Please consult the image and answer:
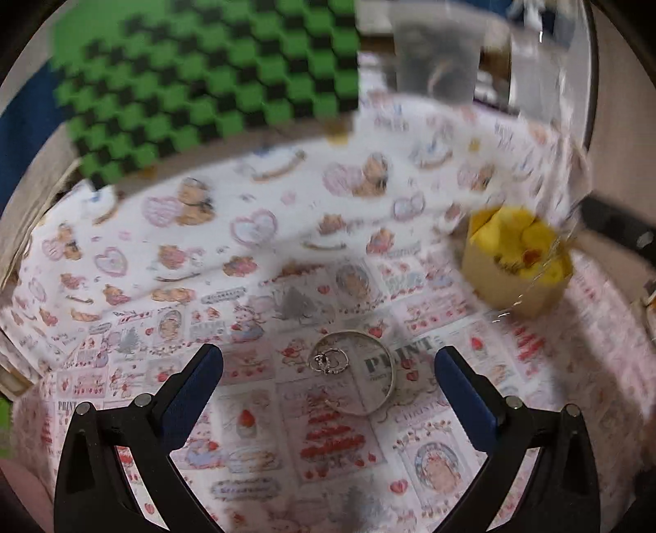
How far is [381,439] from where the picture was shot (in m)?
0.129

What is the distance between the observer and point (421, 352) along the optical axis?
0.168 metres

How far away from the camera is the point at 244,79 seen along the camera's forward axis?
9.3cm

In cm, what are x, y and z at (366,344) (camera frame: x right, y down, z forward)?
(2.9, 5.2, 17.8)

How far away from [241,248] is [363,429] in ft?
0.515

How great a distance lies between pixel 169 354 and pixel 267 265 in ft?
0.387

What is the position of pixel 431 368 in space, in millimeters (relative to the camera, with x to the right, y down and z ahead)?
(74, 67, 158)

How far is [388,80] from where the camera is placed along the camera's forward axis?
20.8 centimetres

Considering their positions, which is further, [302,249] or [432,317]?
[302,249]

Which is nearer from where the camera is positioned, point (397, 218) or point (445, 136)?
point (445, 136)

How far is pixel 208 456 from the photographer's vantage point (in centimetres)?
11.8

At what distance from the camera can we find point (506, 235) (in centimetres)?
21.6

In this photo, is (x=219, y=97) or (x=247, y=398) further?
(x=247, y=398)

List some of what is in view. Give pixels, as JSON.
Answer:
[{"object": "thin silver chain", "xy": [533, 279]}, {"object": "silver bangle", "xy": [390, 369]}]

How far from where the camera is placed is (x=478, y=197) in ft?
0.740

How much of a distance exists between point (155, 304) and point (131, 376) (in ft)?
0.264

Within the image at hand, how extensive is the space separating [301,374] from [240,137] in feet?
0.527

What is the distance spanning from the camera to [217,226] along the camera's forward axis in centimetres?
16.9
